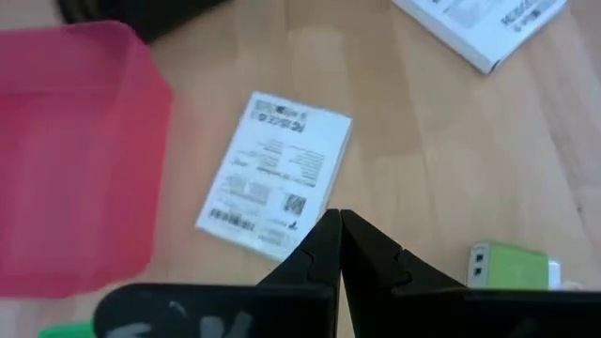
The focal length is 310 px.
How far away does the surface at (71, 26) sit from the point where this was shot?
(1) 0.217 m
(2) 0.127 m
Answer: 1
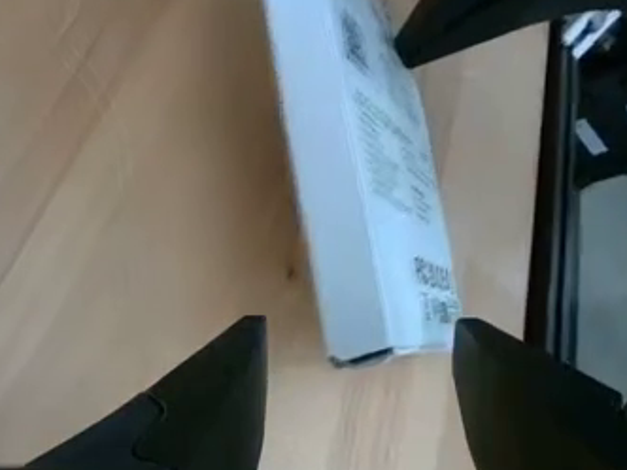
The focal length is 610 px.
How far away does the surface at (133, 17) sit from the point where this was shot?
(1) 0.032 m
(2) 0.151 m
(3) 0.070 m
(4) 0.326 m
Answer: 2
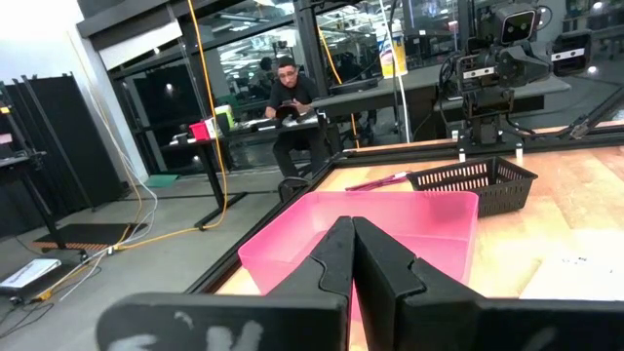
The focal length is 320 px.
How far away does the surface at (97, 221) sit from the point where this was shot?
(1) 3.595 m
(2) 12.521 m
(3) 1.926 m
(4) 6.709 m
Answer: 1
